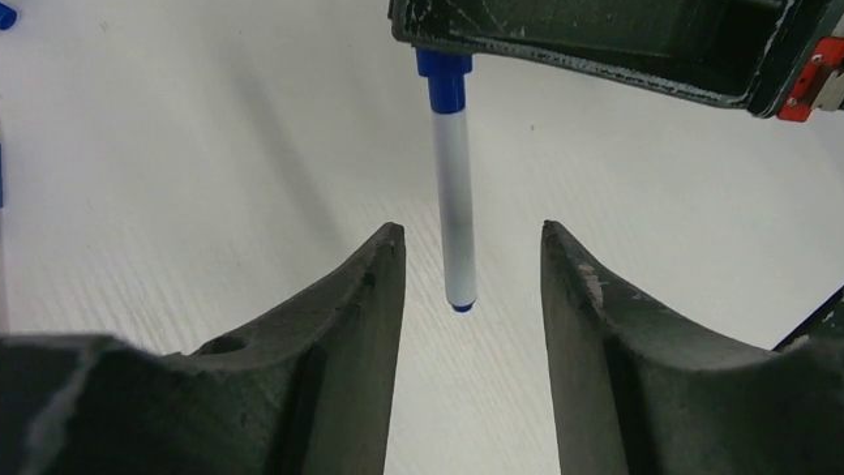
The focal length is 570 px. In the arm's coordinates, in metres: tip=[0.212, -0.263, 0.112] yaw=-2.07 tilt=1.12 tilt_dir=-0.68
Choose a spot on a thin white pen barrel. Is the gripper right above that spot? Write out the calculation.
Thin white pen barrel: pixel (449, 123)
Where the gripper would land: (390, 251)
Gap right in the picture ≈ -0.011 m (as if seen from straight overhead; perspective puts the point's pixel right of the landing spot)
Gap up in the picture ≈ 0.026 m
Picture right, in the arm's axes = (cos(yaw), sin(yaw)) = (cos(-2.07), sin(-2.07)) = (-0.479, -0.878)
Picture up, in the arm's axes = (-sin(yaw), cos(yaw)) = (0.878, -0.479)
Move = gap right * picture right + gap up * picture up = -0.011 * (-0.479, -0.878) + 0.026 * (0.878, -0.479) = (0.028, -0.003) m
New position = tip + move = (0.212, -0.263) + (0.028, -0.003) = (0.240, -0.266) m
Length of the move = sqrt(0.028^2 + (-0.003)^2) = 0.028 m
Lined up (within 0.02 m)? 0.028 >= 0.02, so no
